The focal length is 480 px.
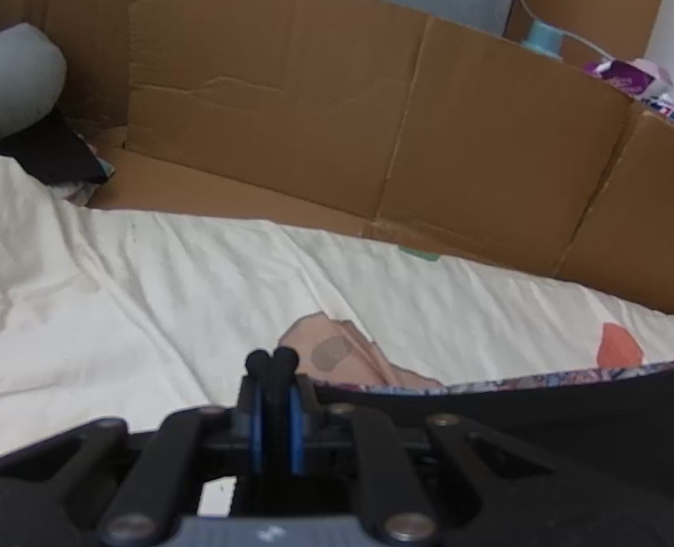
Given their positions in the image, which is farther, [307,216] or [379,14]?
[307,216]

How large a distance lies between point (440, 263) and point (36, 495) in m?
0.43

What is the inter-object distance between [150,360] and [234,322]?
0.07 m

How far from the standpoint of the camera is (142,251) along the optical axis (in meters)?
0.36

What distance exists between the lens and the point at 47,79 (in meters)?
0.37

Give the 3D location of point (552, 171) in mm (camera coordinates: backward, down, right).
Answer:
(-440, -101, 220)

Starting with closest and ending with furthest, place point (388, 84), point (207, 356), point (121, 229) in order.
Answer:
point (207, 356), point (121, 229), point (388, 84)

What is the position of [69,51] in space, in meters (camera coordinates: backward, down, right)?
(-0.457, -0.268, -0.307)

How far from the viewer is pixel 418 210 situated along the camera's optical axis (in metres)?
0.51

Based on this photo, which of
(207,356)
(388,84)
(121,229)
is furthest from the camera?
(388,84)

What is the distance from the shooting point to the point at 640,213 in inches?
16.48

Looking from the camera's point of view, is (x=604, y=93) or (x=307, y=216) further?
(x=307, y=216)

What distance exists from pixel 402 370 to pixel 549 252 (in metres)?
0.26

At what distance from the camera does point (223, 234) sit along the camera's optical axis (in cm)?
40.1

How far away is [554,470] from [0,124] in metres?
0.46

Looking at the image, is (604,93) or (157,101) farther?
(157,101)

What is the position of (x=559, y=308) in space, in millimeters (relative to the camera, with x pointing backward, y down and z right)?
(-443, 34, 225)

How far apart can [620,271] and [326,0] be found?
0.42 meters

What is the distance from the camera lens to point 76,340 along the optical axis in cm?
28.0

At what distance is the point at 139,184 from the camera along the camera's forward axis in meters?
0.48

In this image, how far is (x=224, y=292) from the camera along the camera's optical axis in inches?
13.78

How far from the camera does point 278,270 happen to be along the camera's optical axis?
38.4 cm

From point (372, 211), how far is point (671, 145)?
1.082ft
